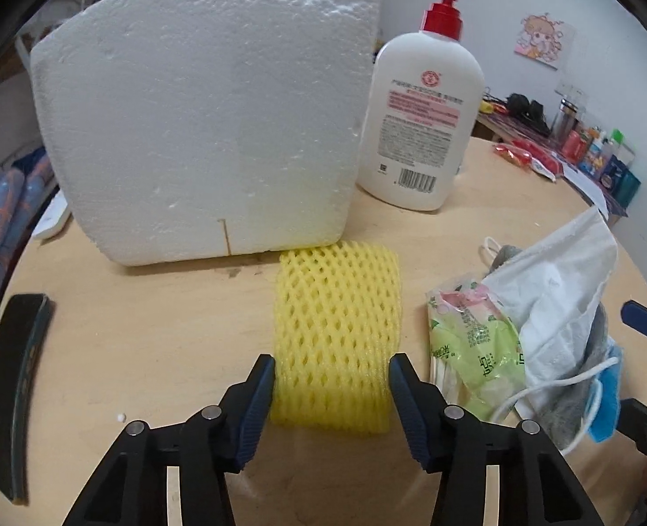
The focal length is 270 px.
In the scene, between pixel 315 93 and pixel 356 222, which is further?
pixel 356 222

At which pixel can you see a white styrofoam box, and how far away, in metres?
(206, 115), 0.090 metres

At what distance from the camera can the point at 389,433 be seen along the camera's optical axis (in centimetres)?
10.2

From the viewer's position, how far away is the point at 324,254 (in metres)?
0.16

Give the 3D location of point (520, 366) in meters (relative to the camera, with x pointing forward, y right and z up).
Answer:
(0.088, 0.085, -0.042)

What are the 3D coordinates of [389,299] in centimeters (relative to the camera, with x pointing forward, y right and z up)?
(13.9, 3.5, -1.9)

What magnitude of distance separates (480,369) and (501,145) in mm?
465

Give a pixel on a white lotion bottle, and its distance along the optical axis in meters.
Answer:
[423, 119], 0.154 meters

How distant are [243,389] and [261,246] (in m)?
0.08

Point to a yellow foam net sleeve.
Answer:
[336,331]

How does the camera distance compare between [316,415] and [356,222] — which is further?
[356,222]

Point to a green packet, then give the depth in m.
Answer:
[475, 340], 0.102 m

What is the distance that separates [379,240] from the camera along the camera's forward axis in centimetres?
18.6

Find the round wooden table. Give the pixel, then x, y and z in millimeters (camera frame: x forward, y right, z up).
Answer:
[153, 335], at (125, -94, -38)

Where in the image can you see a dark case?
(21,388)

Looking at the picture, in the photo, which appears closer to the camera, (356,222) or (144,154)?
(144,154)

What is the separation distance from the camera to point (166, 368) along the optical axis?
0.373 ft

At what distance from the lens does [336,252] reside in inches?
6.27

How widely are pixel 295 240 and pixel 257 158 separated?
5.4 centimetres

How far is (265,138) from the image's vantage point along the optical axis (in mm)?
105

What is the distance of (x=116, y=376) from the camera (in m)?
0.10

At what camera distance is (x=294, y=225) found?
144mm

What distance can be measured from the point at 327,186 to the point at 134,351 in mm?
136
